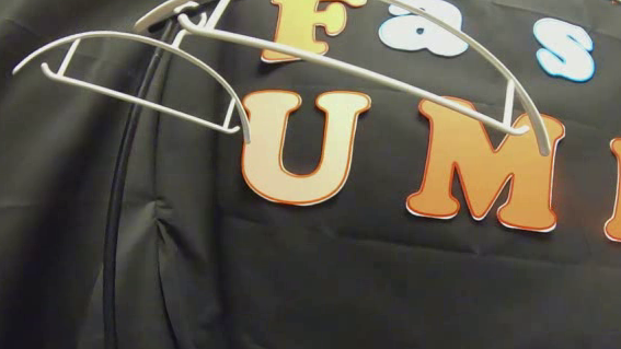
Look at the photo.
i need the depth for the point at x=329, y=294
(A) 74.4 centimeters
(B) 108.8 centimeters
(A) 74.4 centimeters
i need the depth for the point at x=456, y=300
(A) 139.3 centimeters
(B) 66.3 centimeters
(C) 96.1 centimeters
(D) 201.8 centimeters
(B) 66.3 centimeters
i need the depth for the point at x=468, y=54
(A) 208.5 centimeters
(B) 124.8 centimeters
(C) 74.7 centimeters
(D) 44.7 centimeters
(C) 74.7 centimeters
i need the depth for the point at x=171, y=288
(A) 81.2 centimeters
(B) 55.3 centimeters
(A) 81.2 centimeters
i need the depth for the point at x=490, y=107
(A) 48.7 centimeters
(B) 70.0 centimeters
(B) 70.0 centimeters
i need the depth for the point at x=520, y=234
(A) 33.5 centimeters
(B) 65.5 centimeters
(B) 65.5 centimeters
